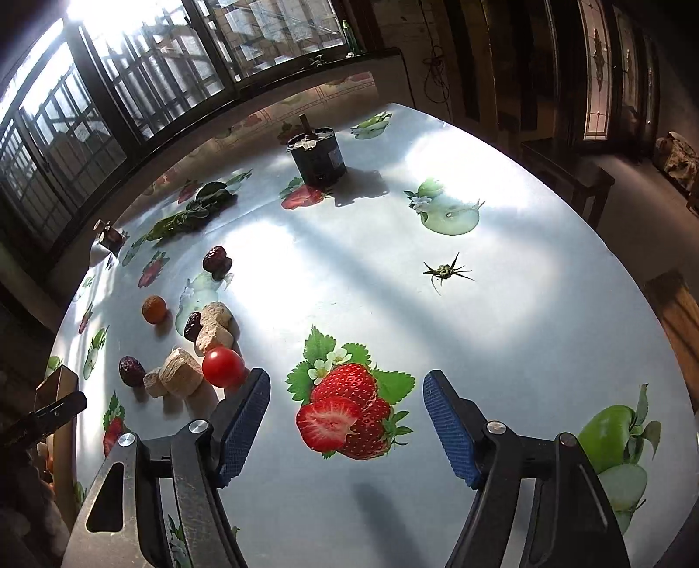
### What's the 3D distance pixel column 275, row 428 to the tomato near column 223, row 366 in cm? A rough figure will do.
5 cm

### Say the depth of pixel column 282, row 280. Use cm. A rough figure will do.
23 cm

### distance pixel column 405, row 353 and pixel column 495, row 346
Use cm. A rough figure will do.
6 cm

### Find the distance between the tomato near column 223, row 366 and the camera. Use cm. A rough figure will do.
16 cm

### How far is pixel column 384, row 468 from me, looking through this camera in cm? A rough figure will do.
12 cm

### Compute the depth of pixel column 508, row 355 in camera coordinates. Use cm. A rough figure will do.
14 cm

